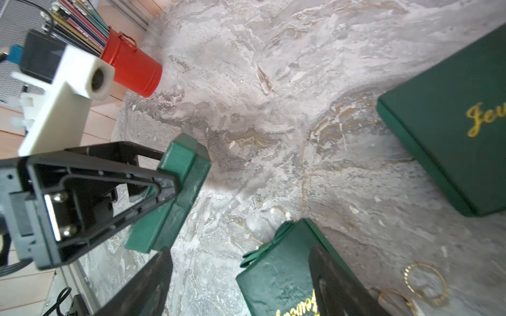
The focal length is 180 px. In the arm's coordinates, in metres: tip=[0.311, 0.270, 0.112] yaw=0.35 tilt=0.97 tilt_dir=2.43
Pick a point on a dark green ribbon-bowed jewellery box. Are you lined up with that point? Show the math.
Dark green ribbon-bowed jewellery box: pixel (273, 273)
Going straight down, the gripper lands at: (287, 245)
Gap right in the image ≈ -0.014 m
Gap up in the image ≈ -0.020 m
Image right, in the arm's axes = (cos(yaw), sin(yaw)) = (cos(0.35), sin(0.35)) = (0.939, 0.343)
Image up, in the arm's axes = (-sin(yaw), cos(yaw)) = (-0.343, 0.939)
Move = gap right * image right + gap up * image up = -0.014 * (0.939, 0.343) + (-0.020) * (-0.343, 0.939) = (-0.006, -0.024) m
New position = tip + move = (0.311, 0.270) + (-0.006, -0.024) = (0.305, 0.246) m
Length of the move = sqrt((-0.006)^2 + (-0.024)^2) = 0.025 m
Lined up (within 0.02 m)? 0.025 >= 0.02, so no
